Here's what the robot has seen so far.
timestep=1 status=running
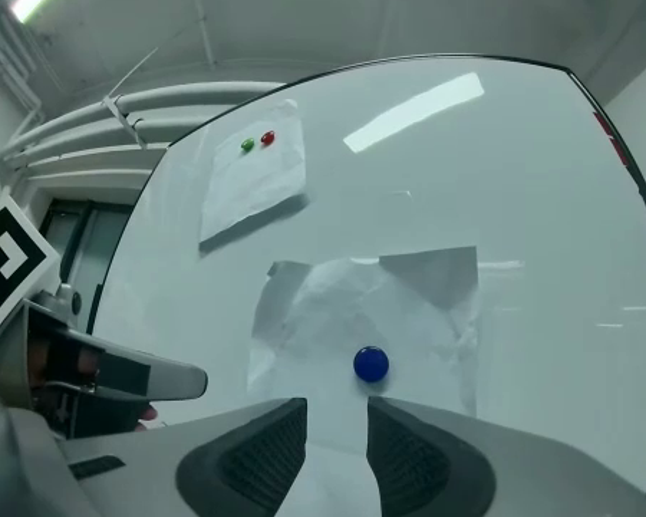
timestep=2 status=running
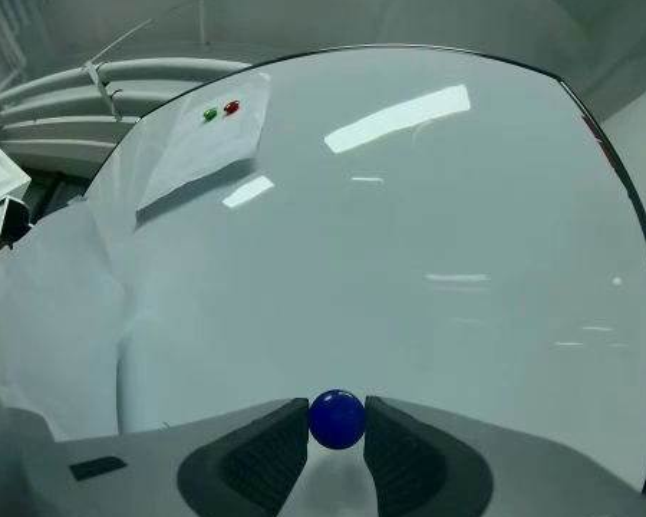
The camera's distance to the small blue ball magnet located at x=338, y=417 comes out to 8.8 cm.
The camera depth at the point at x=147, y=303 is 18.9 cm.
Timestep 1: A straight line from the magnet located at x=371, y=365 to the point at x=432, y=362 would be 5.0 cm long.
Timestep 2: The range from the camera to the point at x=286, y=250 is 16.5 cm.
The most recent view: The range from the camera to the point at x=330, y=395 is 9.5 cm.
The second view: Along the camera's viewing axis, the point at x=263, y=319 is 14.5 cm out.
